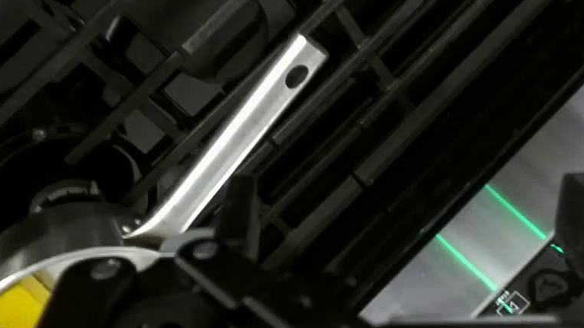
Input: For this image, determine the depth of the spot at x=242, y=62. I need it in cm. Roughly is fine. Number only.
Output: 42
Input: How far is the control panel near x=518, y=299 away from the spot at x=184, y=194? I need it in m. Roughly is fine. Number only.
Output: 0.23
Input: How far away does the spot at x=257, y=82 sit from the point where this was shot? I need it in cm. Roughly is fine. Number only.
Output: 29
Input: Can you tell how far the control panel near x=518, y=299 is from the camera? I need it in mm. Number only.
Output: 374
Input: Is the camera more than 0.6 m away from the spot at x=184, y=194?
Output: No
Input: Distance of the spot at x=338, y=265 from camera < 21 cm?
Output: No
